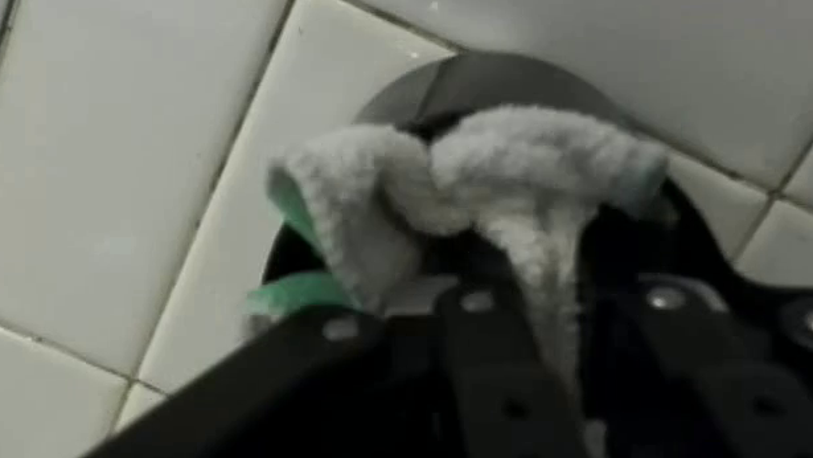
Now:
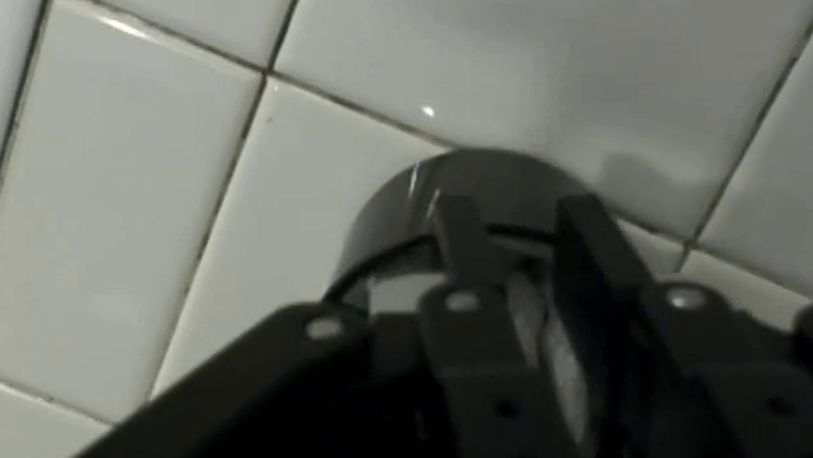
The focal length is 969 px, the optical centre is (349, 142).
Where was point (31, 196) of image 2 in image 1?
[24, 113]
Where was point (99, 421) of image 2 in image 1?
[92, 365]
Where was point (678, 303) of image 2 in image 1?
on the gripper
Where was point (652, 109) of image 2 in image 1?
[739, 41]
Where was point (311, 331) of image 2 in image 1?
on the gripper
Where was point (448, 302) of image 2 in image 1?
on the gripper
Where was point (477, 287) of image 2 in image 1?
on the gripper
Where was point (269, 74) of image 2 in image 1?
out of view
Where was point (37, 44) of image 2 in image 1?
out of view
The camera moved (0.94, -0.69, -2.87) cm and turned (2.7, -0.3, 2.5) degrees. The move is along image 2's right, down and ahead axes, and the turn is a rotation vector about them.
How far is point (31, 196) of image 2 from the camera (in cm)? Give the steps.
In image 1: (24, 113)
Lens distortion: small
Without the rotation = (24, 113) rotated by (-2.7, 0.3, -2.5) degrees = (30, 173)
Disparity in y = 173 − 196 = -23 px
Pixels from centre = 173 − 142 = 31 px
Depth = (focal length × move down − pixels from centre × move ahead) ÷ disparity = (969 × (-0.69) − 31 × (-2.87)) ÷ (-23) = (-668.61 − (-88.97)) ÷ (-23) = -579.64 ÷ (-23) = 25.2 cm
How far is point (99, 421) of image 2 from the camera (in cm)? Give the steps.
In image 1: (92, 365)
Lens distortion: small
Without the rotation = (92, 365) rotated by (-2.7, 0.3, -2.5) degrees = (105, 424)
Disparity in x = 105 − 99 = 6 px, too small to triangulate
Depth ≈ 27.2 cm
